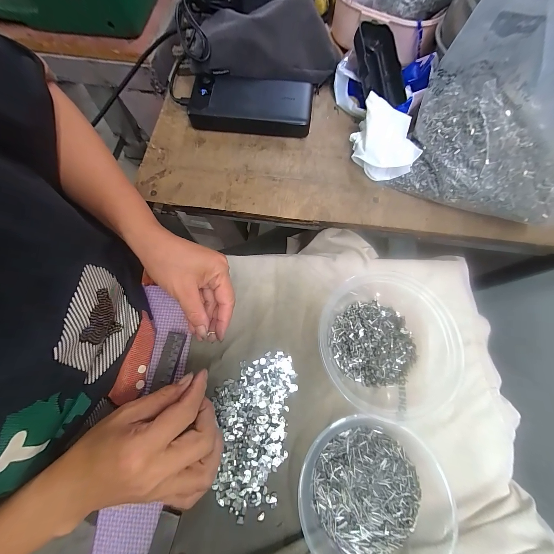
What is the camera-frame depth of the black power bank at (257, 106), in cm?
32.4
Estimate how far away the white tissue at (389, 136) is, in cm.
29.3
